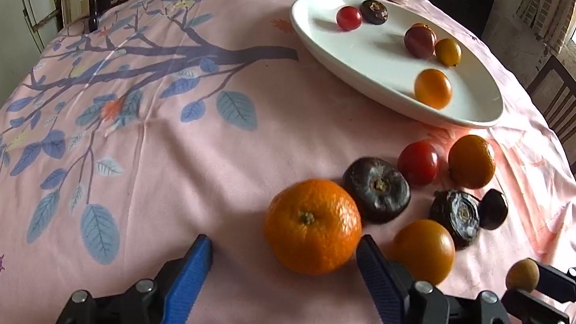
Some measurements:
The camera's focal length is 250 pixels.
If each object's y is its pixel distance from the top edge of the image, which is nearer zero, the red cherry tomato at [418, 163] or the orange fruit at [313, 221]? The red cherry tomato.
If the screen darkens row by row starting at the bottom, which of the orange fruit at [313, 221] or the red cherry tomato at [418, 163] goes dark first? The orange fruit.
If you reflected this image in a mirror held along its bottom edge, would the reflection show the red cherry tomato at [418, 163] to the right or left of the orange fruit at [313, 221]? Right.
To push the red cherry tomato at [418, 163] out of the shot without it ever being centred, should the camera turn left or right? Left.
